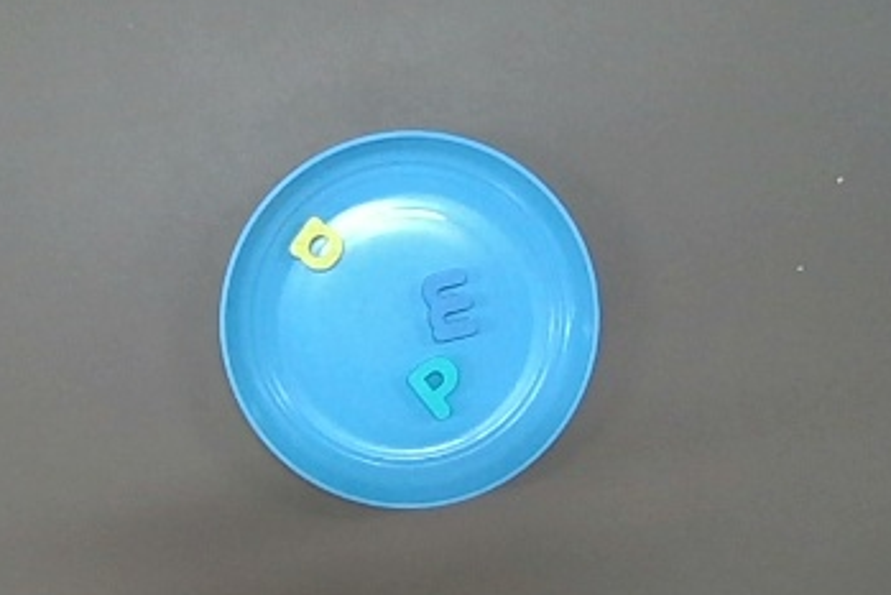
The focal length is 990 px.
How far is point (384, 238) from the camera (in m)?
0.529
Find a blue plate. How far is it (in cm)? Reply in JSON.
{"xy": [412, 282], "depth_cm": 53.1}
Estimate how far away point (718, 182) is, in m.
0.529
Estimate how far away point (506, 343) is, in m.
0.533
